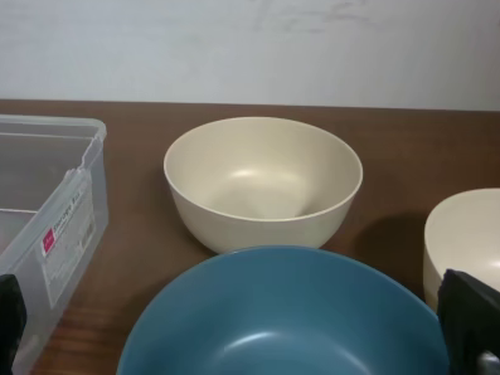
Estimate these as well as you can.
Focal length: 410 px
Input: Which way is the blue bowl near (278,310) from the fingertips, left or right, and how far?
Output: 37 millimetres right.
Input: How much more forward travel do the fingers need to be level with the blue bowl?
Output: Approx. 124 millimetres.
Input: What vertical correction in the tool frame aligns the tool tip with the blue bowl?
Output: 134 millimetres down.
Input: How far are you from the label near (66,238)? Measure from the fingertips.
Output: Approx. 222 millimetres.
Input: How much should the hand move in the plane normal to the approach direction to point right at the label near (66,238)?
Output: 110 millimetres left, then 106 millimetres down.
